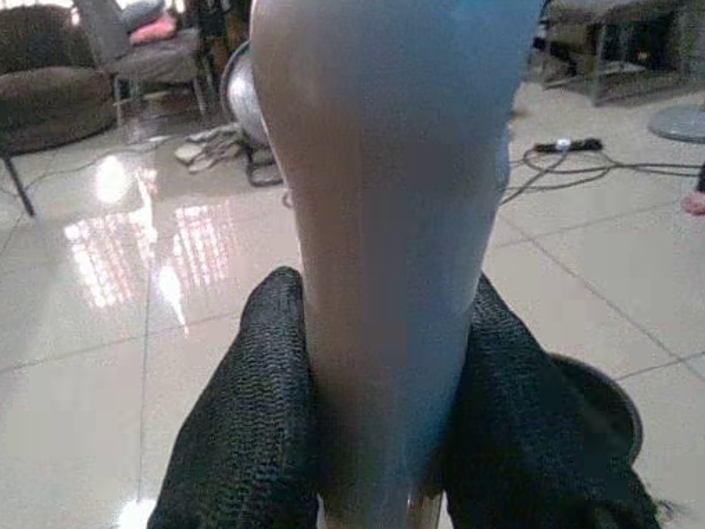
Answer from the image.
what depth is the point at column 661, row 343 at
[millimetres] Roughly 1176 millimetres.
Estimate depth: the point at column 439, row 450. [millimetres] Roughly 72 millimetres.
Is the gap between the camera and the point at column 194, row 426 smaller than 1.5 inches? No.
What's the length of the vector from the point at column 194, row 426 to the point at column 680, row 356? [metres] Roughly 1.278 metres.
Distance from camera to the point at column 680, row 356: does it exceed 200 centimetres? No.
